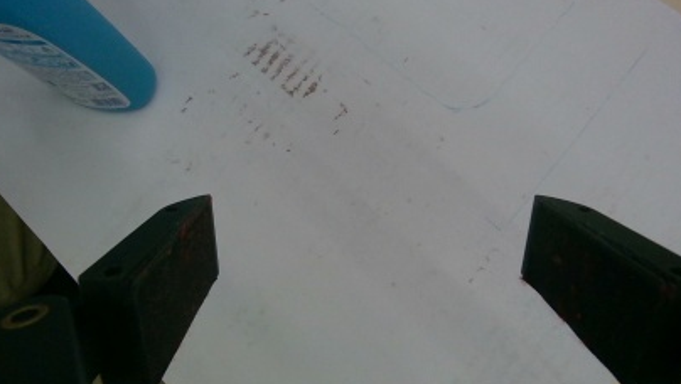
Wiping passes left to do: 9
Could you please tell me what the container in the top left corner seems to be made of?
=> Plastic
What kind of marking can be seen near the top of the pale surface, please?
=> Reddish-brown streaky smudges
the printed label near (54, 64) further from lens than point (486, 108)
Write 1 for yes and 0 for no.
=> 0
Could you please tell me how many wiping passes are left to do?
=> 9 wiping passes
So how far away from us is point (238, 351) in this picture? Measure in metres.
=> 0.314
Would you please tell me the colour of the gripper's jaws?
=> The gripper's jaws are black.
